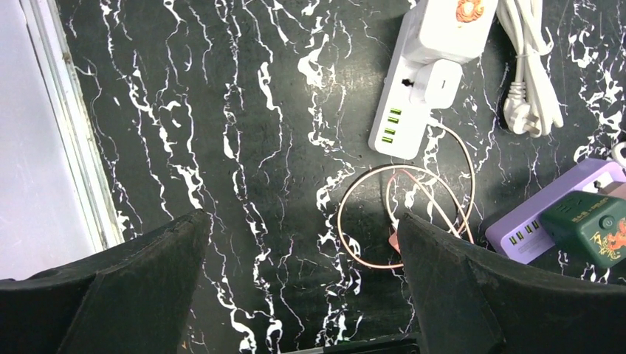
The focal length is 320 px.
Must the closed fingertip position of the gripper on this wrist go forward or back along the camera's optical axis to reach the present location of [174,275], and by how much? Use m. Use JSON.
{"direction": "back", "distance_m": 0.037}

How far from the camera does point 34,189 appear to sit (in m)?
0.346

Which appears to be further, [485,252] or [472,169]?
[472,169]

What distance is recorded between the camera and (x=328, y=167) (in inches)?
14.93

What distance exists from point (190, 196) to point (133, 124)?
10.4 centimetres

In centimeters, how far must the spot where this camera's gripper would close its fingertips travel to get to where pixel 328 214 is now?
24.4

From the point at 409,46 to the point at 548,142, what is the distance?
22.6 centimetres

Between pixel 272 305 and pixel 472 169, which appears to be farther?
pixel 272 305

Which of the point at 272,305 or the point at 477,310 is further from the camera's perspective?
the point at 272,305

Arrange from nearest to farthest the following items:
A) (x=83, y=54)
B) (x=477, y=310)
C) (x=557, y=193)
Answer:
(x=477, y=310)
(x=83, y=54)
(x=557, y=193)

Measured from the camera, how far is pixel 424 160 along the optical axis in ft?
1.250

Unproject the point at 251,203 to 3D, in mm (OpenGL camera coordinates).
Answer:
(-67, -29, -385)

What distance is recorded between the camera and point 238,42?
0.349 metres

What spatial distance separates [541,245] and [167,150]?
454mm

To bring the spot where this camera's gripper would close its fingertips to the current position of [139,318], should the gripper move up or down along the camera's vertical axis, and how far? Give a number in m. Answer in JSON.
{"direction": "down", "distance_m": 0.021}

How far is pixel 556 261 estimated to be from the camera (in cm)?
41.3

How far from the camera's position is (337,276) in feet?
1.335

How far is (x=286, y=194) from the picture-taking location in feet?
1.259

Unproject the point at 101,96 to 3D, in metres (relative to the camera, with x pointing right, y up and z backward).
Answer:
(-0.231, 0.093, -0.355)

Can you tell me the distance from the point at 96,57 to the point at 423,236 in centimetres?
39.1

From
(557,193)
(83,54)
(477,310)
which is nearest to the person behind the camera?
(477,310)

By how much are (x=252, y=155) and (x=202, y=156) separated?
2.30 inches

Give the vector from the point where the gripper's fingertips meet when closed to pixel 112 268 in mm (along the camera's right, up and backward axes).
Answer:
(-46, -4, 70)

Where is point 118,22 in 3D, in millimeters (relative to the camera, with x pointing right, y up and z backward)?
(-204, 170, -341)

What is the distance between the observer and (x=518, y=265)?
0.086 m

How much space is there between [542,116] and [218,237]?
38.6 centimetres

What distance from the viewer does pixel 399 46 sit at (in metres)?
0.336
